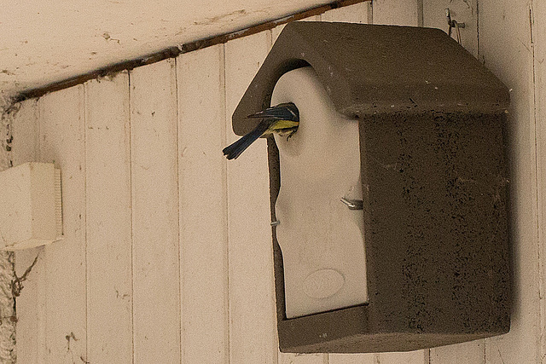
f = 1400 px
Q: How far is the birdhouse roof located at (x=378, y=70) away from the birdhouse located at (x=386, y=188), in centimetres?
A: 13.9 cm
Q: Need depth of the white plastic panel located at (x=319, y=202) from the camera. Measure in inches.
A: 66.2 in
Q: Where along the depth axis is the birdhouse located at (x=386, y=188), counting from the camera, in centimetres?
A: 163.0 cm
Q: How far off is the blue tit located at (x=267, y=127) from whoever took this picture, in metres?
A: 1.679 m
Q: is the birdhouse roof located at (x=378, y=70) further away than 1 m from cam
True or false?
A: True
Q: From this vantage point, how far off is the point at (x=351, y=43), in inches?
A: 66.3 in
